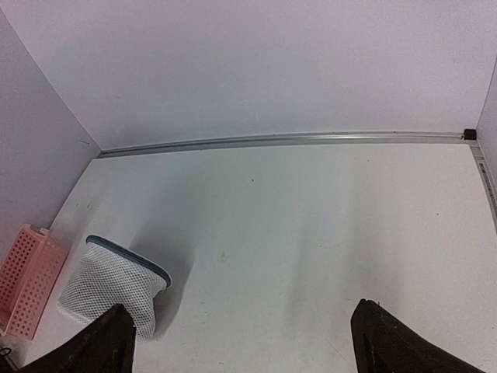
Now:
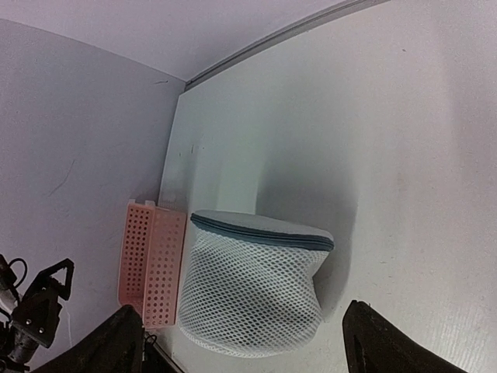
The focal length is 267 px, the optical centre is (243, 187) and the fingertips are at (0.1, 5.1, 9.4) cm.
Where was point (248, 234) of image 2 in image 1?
[122, 251]
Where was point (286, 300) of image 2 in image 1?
[134, 300]
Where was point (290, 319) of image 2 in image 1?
[134, 314]
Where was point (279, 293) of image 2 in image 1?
[131, 294]
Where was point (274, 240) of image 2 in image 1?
[137, 259]
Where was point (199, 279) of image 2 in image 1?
[83, 274]
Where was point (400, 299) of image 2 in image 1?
[210, 327]
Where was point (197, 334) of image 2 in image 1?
[71, 310]
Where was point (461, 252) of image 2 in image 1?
[254, 302]
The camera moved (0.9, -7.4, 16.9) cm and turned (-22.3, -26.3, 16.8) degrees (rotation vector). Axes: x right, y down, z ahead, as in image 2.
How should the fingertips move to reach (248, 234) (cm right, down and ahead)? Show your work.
Same point in image 1: (122, 251)
Lens distortion: too large to triangulate
Estimated depth ≈ 22.1 cm
Right of the camera = (x - centre x) × depth / focal length = (248 - 243) × 22.1 / 267 = 0.4 cm
Down from the camera = (y - centre y) × depth / focal length = (234 - 187) × 22.1 / 267 = 3.9 cm
Offset = (right, down, depth) - fingertips = (0.4, 3.9, 22.1) - (0.1, 5.1, 9.4) = (0.3, -1.2, 12.7) cm
Between the fingers? no
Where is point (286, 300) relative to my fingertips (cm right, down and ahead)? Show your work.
Same point in image 1: (134, 300)
Lens distortion: too large to triangulate
Estimated depth ≈ 22.6 cm
Right of the camera ≈ 3.9 cm
Down from the camera ≈ 10.3 cm
Offset = (right, down, depth) - fingertips = (3.9, 10.3, 22.6) - (0.1, 5.1, 9.4) = (3.8, 5.2, 13.2) cm
Between the fingers? no
